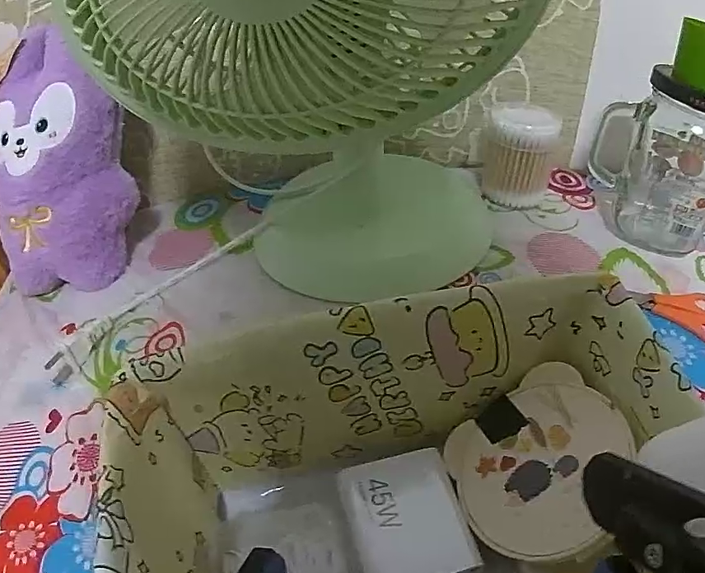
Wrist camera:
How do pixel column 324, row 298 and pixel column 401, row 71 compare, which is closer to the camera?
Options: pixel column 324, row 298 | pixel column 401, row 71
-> pixel column 401, row 71
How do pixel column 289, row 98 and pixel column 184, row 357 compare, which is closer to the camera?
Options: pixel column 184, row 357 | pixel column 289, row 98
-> pixel column 184, row 357
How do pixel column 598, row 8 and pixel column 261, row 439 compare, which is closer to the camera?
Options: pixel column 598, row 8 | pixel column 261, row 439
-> pixel column 261, row 439
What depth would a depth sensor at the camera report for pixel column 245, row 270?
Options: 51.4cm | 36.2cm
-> 36.2cm
